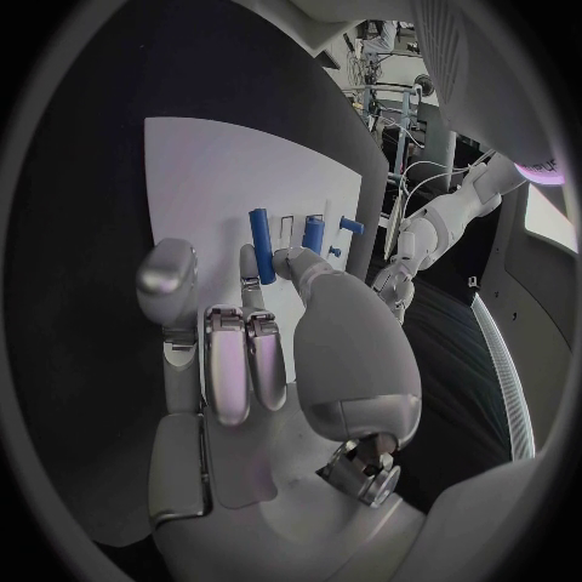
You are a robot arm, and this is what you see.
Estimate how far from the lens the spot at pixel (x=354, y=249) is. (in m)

Roughly 0.429 m from the viewpoint.

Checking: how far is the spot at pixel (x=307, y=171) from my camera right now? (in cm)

That's 18.1 cm.

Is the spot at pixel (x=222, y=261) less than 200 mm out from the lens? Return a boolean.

True

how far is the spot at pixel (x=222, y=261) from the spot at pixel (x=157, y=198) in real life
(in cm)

About 7.0 cm apart.

